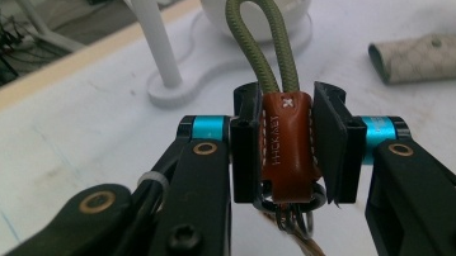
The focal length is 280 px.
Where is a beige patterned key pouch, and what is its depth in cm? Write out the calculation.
Position in the image: (436, 56)
Endpoints: (424, 36), (428, 79)
Apparent size = √((428 - 424)² + (79 - 36)²) = 43 px
Physical size ≈ 5.0 cm
Depth = focal length · physical size / apparent size = 280 · 5.0 / 43 = 32.6 cm
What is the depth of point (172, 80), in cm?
29.1
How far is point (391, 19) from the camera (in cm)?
40.6
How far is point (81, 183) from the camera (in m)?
0.235
